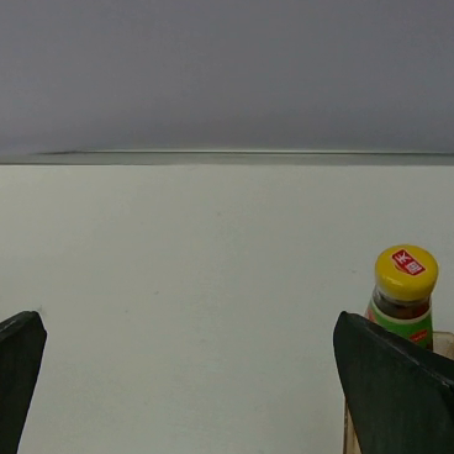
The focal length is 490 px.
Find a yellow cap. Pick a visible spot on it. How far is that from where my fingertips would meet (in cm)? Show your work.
Where the fingertips would meet: pixel (185, 321), depth ≈ 14.9 cm
Yellow cap: pixel (407, 270), depth ≈ 26.4 cm
Forward = object depth - fingertip depth = 26.4 - 14.9 = 11.5 cm
Right of the fingertips ≈ 12.1 cm
Down from the fingertips ≈ -1.1 cm
Distance = √(forward² + right² + down²) = √(11.5² + 12.1² + (-1.1)²) = 16.7 cm
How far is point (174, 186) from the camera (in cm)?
65.3
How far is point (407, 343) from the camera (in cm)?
10.9
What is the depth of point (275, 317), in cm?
48.7
